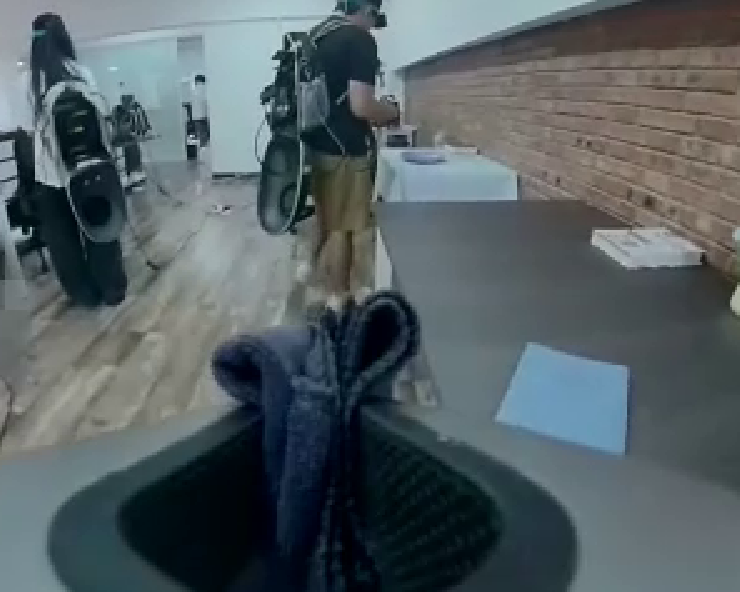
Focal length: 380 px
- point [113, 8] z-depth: 314 centimetres
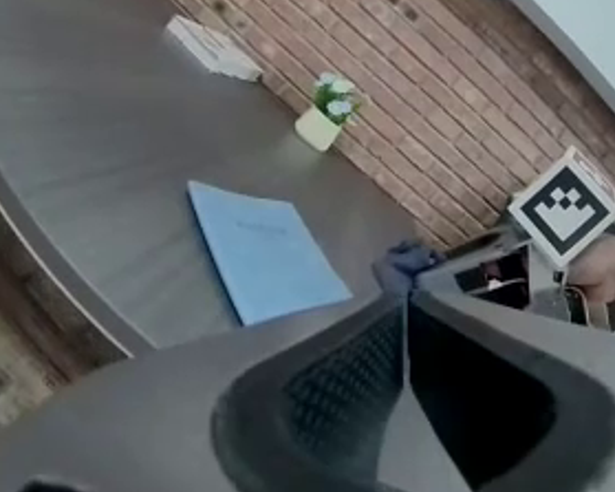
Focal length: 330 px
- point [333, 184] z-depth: 70 centimetres
